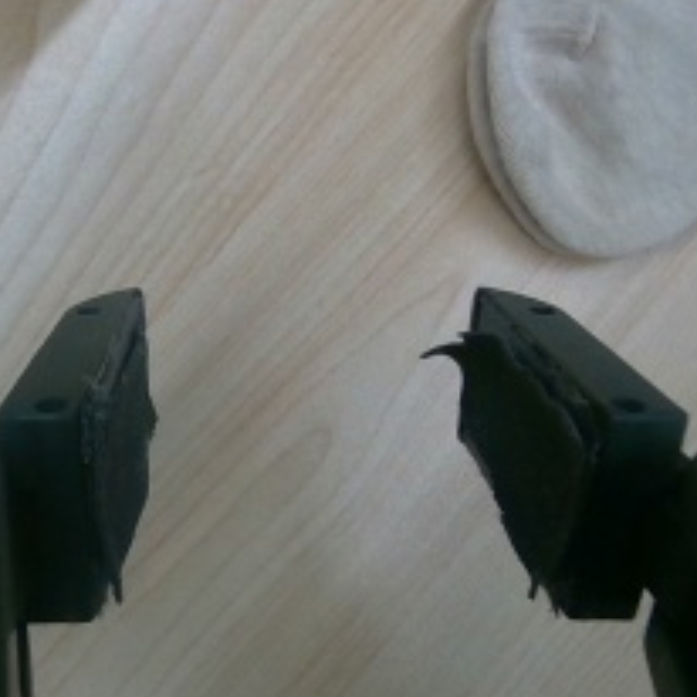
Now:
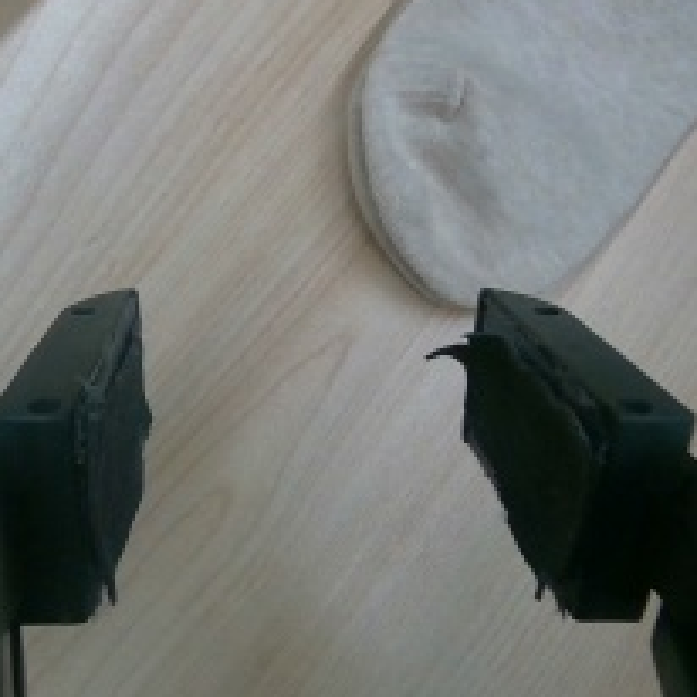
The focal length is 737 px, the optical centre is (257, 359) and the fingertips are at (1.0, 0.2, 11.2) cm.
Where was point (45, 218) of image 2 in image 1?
[156, 147]
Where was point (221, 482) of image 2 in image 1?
[322, 422]
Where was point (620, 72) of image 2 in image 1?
out of view
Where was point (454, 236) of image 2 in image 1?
[573, 181]
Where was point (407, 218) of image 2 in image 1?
[530, 157]
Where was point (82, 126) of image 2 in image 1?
[196, 55]
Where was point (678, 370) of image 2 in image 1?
out of view
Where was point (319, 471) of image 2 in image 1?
[422, 416]
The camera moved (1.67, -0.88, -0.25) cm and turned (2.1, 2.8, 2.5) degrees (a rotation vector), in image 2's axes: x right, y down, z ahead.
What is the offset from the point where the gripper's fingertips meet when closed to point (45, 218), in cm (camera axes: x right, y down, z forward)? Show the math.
Same point in image 1: (156, 147)
Lens distortion: small
With the camera's turn undone = (156, 147) rotated by (-2.1, -2.8, -2.5) degrees = (112, 180)
Shift in x = 112 - 45 = 67 px
Pixels from centre = 112 - 257 = -145 px
Depth = (focal length * move right - pixels from centre * move ahead) / shift = (737 * 1.67 - (-145) * (-0.25)) / 67 = (1230.79 - 36.25) / 67 = 1194.54 / 67 = 17.8 cm
Right of the camera = (x - centre x) * depth / focal length = (45 - 257) * 17.8 / 737 = -5.1 cm
Down from the camera = (y - centre y) * depth / focal length = (218 - 359) * 17.8 / 737 = -3.4 cm
Offset = (right, down, depth) - fingertips = (-5.1, -3.4, 17.8) - (1.0, 0.2, 11.2) = (-6.1, -3.6, 6.6) cm
Would the fingertips close on that exact spot? no
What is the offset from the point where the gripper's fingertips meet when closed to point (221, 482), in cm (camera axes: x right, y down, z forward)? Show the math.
Same point in image 1: (322, 422)
Lens distortion: small
With the camera's turn undone = (322, 422) rotated by (-2.1, -2.8, -2.5) degrees = (289, 447)
Shift in x = 289 - 221 = 68 px
Pixels from centre = 289 - 257 = 32 px
Depth = (focal length * move right - pixels from centre * move ahead) / shift = (737 * 1.67 - 32 * (-0.25)) / 68 = (1230.79 - (-8)) / 68 = 1238.79 / 68 = 18.2 cm
Right of the camera = (x - centre x) * depth / focal length = (221 - 257) * 18.2 / 737 = -0.9 cm
Down from the camera = (y - centre y) * depth / focal length = (482 - 359) * 18.2 / 737 = 3.0 cm
Offset = (right, down, depth) - fingertips = (-0.9, 3.0, 18.2) - (1.0, 0.2, 11.2) = (-1.9, 2.8, 7.0) cm
Would the fingertips close on that exact spot? no
